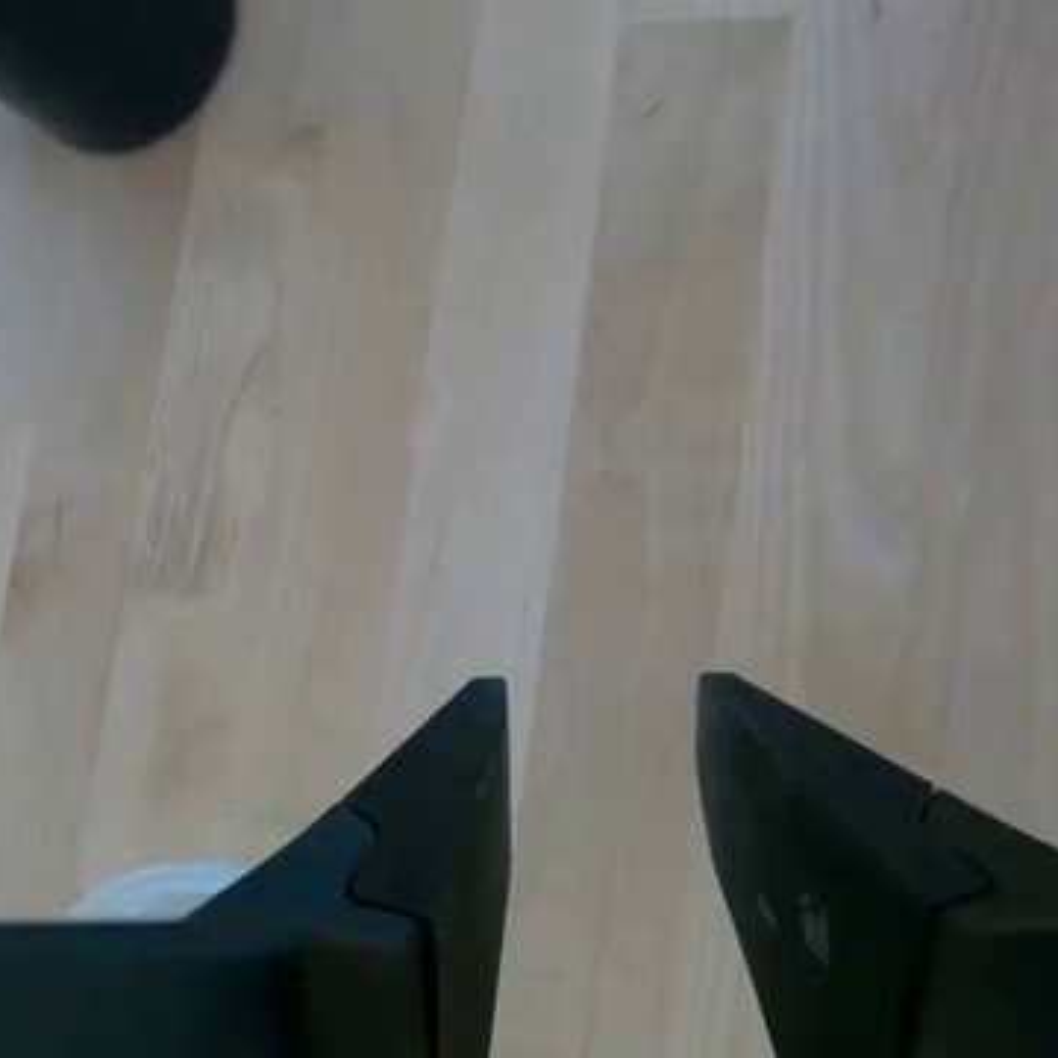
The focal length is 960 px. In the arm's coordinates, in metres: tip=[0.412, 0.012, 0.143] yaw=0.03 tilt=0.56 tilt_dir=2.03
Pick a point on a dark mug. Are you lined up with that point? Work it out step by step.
Dark mug: at (104, 69)
Spot straight below the gripper: (692, 695)
Error right in the picture ≈ -0.168 m
Error up in the picture ≈ 0.189 m
Picture right, in the arm's axes = (cos(yaw), sin(yaw)) = (cos(0.03), sin(0.03)) = (1.000, 0.030)
Picture up, in the arm's axes = (-sin(yaw), cos(yaw)) = (-0.030, 1.000)
Move = error right × picture right + error up × picture up = -0.168 × (1.000, 0.030) + 0.189 × (-0.030, 1.000) = (-0.174, 0.184) m
New position = tip + move = (0.412, 0.012) + (-0.174, 0.184) = (0.238, 0.196) m
Distance to move = √((-0.174)² + 0.184²) = 0.253 m
Lined up (within 0.02 m)? 0.253 ≥ 0.02, so no
